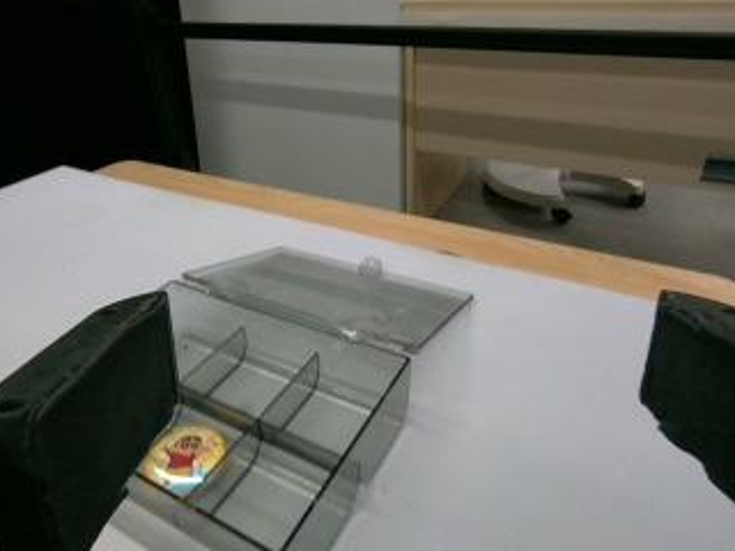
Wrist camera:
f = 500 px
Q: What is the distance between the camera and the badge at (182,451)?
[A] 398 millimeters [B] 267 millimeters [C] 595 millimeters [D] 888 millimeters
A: B
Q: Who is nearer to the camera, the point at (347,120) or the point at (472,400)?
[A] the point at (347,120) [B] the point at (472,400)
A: B
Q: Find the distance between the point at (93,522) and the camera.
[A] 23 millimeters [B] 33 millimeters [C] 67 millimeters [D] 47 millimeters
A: C
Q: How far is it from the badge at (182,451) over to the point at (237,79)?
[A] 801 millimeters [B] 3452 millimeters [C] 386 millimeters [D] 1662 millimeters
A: D
